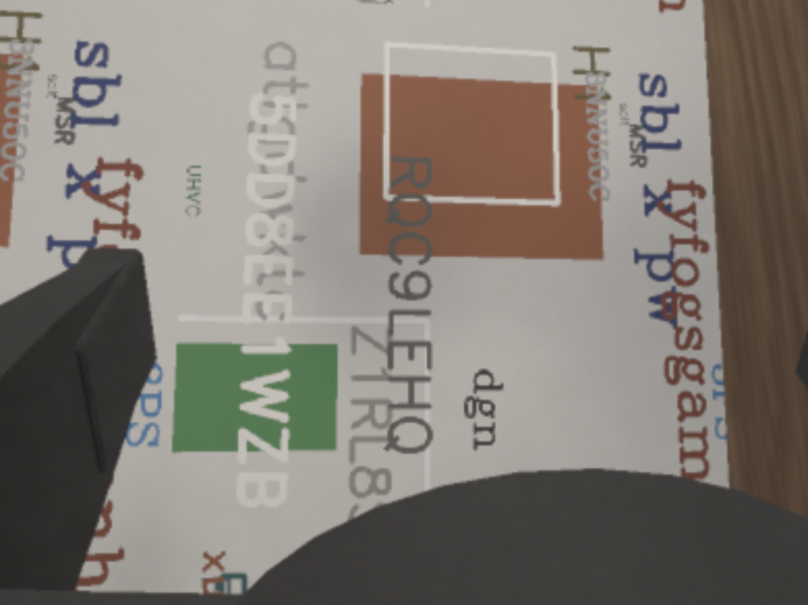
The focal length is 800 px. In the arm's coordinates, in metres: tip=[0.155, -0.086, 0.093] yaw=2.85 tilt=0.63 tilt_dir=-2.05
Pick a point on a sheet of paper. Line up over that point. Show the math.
Sheet of paper: at (309, 154)
Where the gripper would land if it went straight down: (422, 323)
Gap right in the picture: about -0.025 m
Gap up in the picture: about 0.035 m
Picture right, in the arm's axes = (cos(yaw), sin(yaw)) = (cos(2.85), sin(2.85)) = (-0.958, 0.287)
Picture up, in the arm's axes = (-sin(yaw), cos(yaw)) = (-0.287, -0.958)
Move = gap right * picture right + gap up * picture up = -0.025 * (-0.958, 0.287) + 0.035 * (-0.287, -0.958) = (0.014, -0.041) m
New position = tip + move = (0.155, -0.086) + (0.014, -0.041) = (0.169, -0.127) m
Length of the move = sqrt(0.014^2 + (-0.041)^2) = 0.043 m
Lined up already (within 0.02 m)? 0.043 >= 0.02, so no
